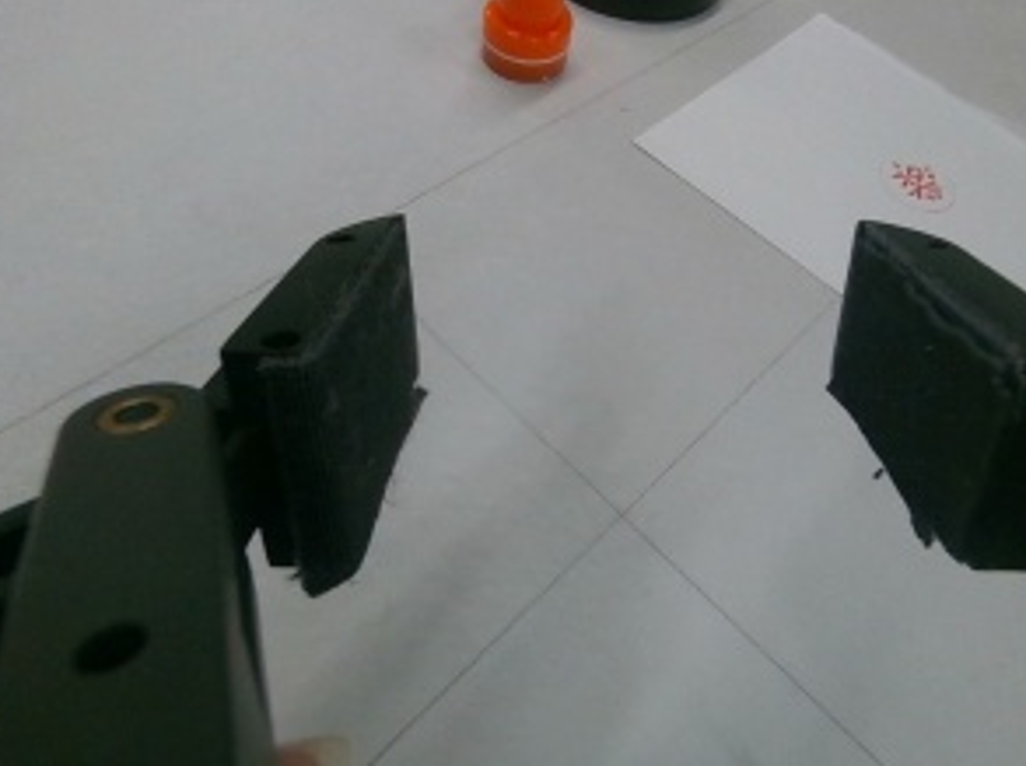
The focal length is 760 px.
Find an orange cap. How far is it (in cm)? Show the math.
Location: (530, 19)
Edge pixels: (488, 3), (565, 3)
Apparent size = 565 − 488 = 77 px
Actual size ≈ 2.2 cm
Depth = focal length × actual size / apparent size = 760 × 2.2 / 77 = 21.7 cm
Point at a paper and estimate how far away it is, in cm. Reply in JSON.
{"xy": [828, 141], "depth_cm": 23.0}
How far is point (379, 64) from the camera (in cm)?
21.6
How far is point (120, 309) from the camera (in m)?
0.158
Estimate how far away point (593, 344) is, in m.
0.174
